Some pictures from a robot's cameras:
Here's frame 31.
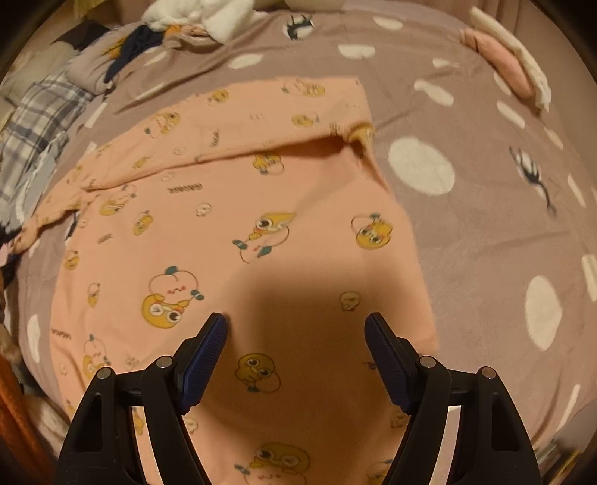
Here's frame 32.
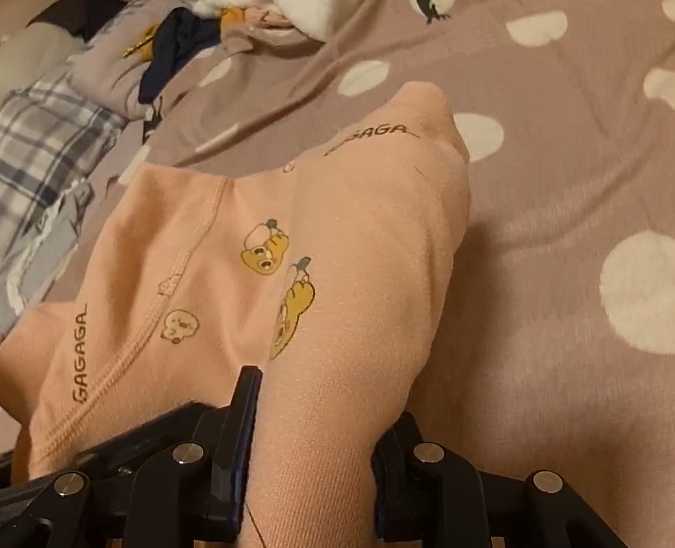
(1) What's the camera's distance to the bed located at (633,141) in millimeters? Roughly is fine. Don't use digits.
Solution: Two hundred one millimetres
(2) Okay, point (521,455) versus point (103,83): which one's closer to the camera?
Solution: Point (521,455)
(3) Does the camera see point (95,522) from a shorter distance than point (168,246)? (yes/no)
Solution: Yes
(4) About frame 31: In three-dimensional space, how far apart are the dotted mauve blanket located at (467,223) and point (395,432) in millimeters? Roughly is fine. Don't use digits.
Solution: One hundred sixty millimetres
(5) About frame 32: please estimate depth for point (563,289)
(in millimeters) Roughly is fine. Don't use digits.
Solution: One hundred seventy-nine millimetres
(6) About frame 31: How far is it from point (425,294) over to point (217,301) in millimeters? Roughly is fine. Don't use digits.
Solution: One hundred twenty-seven millimetres
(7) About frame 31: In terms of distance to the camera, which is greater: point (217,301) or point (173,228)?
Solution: Point (173,228)
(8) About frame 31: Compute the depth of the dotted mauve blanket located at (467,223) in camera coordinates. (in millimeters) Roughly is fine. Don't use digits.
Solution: One hundred forty-seven millimetres
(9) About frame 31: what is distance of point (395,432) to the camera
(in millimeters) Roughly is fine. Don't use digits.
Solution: Ninety-five millimetres
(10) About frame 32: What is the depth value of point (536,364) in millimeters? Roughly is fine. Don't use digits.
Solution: One hundred sixty-five millimetres
